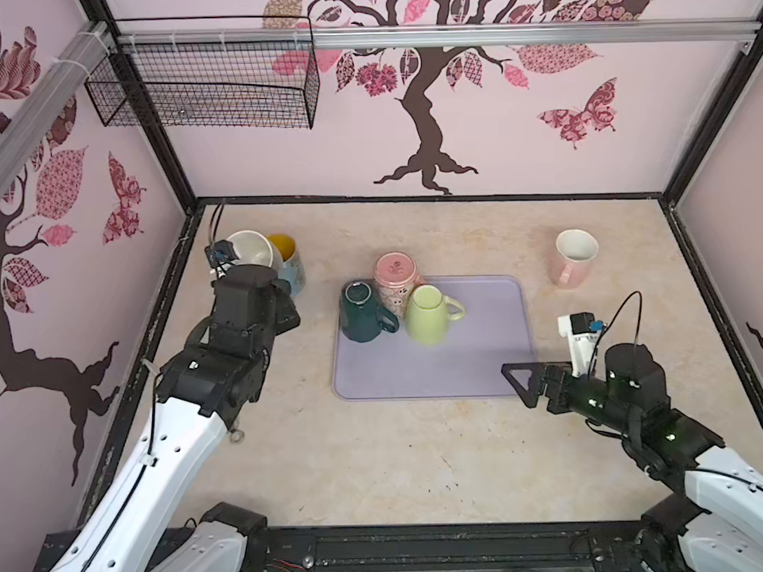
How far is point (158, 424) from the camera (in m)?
0.476
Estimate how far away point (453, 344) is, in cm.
99.0
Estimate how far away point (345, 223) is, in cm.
119.9
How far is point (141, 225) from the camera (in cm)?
107.0
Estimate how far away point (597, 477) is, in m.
0.838
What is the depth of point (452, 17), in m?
0.942
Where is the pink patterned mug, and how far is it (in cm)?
(570, 263), 98.7 cm
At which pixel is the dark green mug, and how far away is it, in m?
(364, 317), 0.944 m
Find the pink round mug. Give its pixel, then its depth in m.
(397, 275), 0.960 m
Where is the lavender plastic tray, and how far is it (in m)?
(494, 329), 1.001 m
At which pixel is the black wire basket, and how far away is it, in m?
(214, 72), 0.964 m
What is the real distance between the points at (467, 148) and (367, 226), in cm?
29.9
